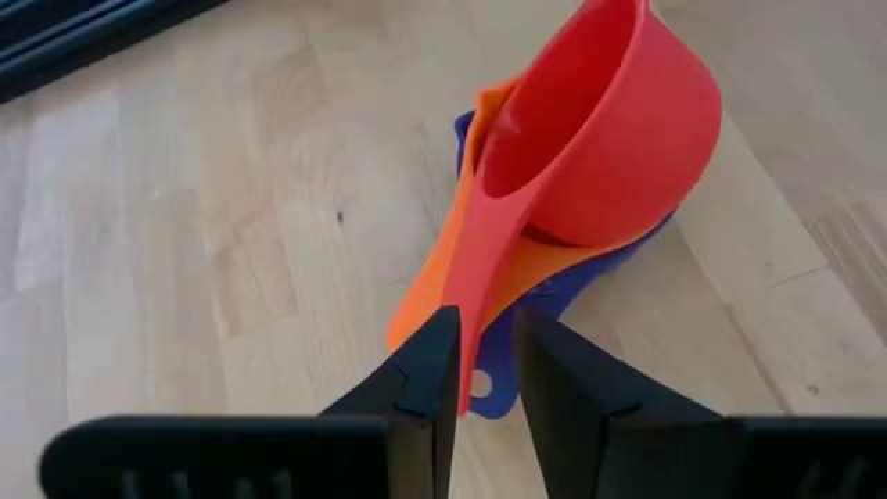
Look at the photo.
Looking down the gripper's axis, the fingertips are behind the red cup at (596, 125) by 0.021 m.
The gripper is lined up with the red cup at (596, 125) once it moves 0.028 m right and 0.047 m up.
